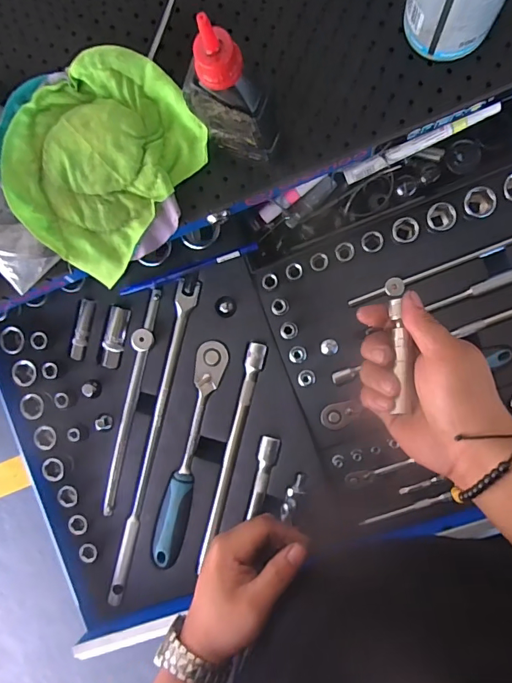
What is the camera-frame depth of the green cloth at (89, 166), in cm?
35.5
